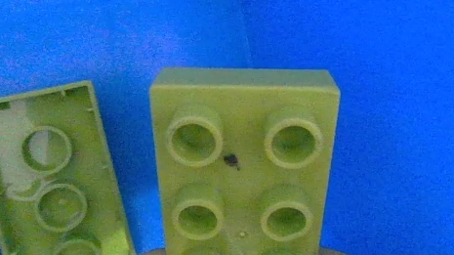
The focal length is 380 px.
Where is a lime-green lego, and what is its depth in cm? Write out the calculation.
Pixel: (243, 184)
Edges: (162, 209), (323, 209)
Span in the image = 323 - 162 = 161 px
True span ~ 3.2 cm
Distance = focal length * true span / span in the image = 380 * 3.2 / 161 = 7.6 cm
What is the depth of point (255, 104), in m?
0.068
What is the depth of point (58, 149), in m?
0.105
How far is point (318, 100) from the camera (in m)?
0.068
